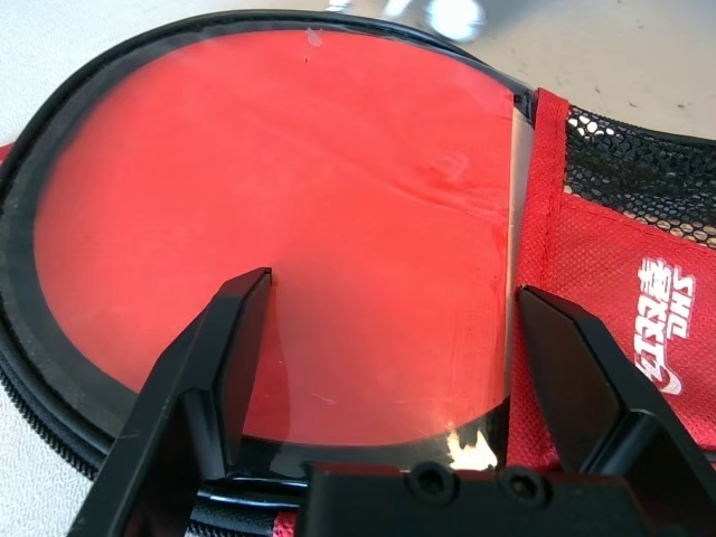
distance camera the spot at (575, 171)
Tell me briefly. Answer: The spot at (575, 171) sits about 5.8 in away.
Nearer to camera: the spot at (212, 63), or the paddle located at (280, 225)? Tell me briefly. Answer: I'd say the paddle located at (280, 225).
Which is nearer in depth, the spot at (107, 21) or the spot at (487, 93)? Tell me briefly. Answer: The spot at (487, 93) sits closer.
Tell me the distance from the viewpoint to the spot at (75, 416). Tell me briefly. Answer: The camera is 4.0 in from the spot at (75, 416).
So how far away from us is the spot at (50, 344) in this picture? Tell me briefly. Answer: About 4.4 in.
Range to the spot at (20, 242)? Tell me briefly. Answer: The spot at (20, 242) sits about 4.8 in away.
